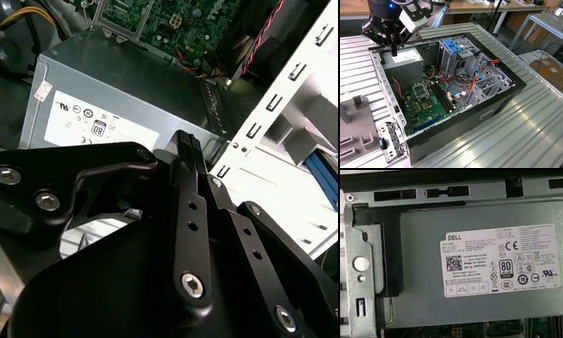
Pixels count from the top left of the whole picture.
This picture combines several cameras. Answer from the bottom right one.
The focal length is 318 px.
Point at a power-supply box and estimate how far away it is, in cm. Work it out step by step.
Position in the image: (488, 266)
Edge pixels: (476, 202), (485, 320)
Span in pixels = √((485 − 476)² + (320 − 202)²) = 118 px
Actual span ≈ 7.8 cm
Depth = focal length × actual span / span in pixels = 318 × 7.8 / 118 = 21.0 cm
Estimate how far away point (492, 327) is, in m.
0.339
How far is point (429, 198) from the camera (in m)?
0.202
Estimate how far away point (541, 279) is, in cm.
20.9
